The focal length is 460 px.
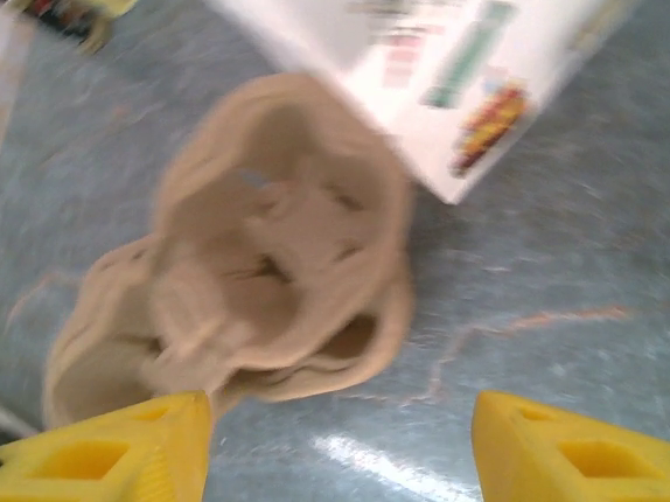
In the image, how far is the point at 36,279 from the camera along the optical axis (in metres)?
0.412

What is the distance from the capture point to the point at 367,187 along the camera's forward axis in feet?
0.586

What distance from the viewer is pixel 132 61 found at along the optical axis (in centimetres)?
39.7

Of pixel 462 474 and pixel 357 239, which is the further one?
pixel 462 474

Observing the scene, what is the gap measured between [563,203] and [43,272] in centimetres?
41.9

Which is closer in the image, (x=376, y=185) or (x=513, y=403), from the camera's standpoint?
(x=513, y=403)

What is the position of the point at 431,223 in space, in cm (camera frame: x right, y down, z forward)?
(5.5, -1.6, 25.8)

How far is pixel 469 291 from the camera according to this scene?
0.244 m

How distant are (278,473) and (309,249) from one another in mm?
153

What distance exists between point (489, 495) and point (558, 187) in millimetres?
187

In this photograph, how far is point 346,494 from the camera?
258 mm

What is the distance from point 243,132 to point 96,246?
25.0cm

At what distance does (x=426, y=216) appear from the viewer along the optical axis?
0.853 feet

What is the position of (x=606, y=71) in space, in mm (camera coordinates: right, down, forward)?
(139, -92, 228)

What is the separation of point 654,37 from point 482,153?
99 millimetres

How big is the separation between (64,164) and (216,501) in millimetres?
321

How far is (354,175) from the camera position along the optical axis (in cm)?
18.3

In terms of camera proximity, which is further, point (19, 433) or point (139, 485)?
point (19, 433)

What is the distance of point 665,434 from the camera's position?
198 millimetres

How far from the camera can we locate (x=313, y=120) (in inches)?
7.09

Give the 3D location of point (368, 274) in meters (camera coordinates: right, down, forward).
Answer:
(0.011, 0.008, 0.157)

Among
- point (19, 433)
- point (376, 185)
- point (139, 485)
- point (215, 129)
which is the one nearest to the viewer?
point (139, 485)

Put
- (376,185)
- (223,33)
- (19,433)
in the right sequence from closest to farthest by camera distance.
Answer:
(376,185) → (223,33) → (19,433)
